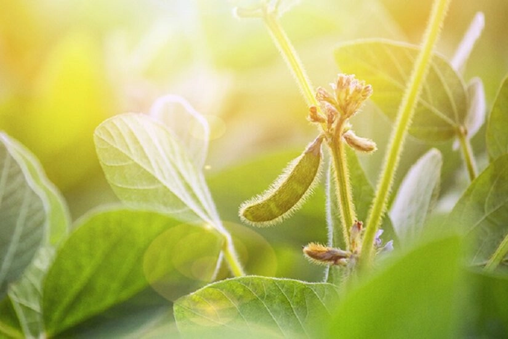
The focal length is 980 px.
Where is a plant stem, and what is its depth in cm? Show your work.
Location: (343, 185)
Edges: (339, 126), (348, 248)
Apparent size = sqrt((348 - 339)^2 + (248 - 126)^2) = 122 px
True size ≈ 3.9 cm
Depth = focal length * true size / apparent size = 980 * 3.9 / 122 = 31.3 cm
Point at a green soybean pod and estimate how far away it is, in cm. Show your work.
Location: (286, 190)
Edges: (251, 224), (322, 137)
Apparent size = sqrt((322 - 251)^2 + (224 - 137)^2) = 112 px
True size ≈ 3.6 cm
Depth = focal length * true size / apparent size = 980 * 3.6 / 112 = 31.5 cm
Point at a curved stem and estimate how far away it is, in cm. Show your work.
Location: (290, 57)
Edges: (265, 8), (316, 106)
Apparent size = sqrt((316 - 265)^2 + (106 - 8)^2) = 110 px
True size ≈ 3.7 cm
Depth = focal length * true size / apparent size = 980 * 3.7 / 110 = 33.0 cm
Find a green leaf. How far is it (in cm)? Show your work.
Location: (395, 79)
Edges: (343, 44), (463, 122)
Apparent size = sqrt((463 - 343)^2 + (122 - 44)^2) = 143 px
True size ≈ 6.0 cm
Depth = focal length * true size / apparent size = 980 * 6.0 / 143 = 41.1 cm
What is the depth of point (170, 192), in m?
0.364
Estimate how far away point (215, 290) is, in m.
0.301
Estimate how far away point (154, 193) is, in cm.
36.4
